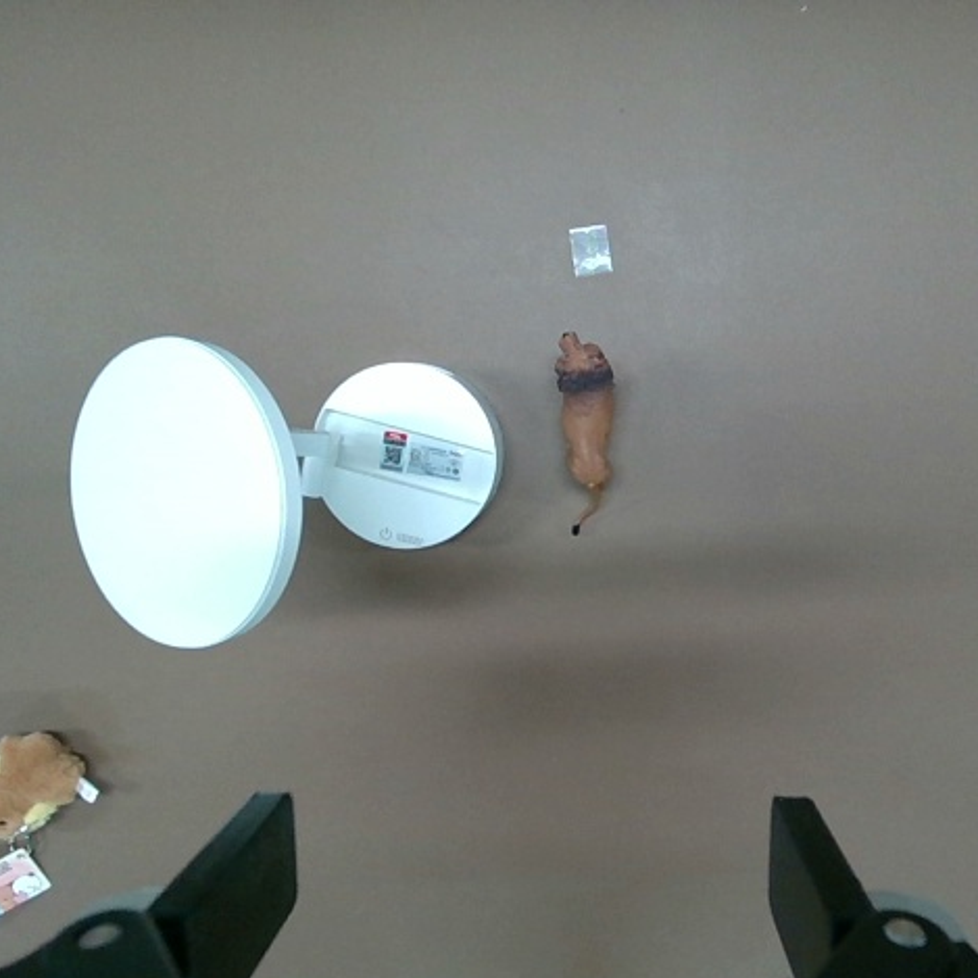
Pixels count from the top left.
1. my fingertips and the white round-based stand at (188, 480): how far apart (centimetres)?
20.3
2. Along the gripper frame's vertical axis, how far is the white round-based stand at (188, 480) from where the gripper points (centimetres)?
6.1 up
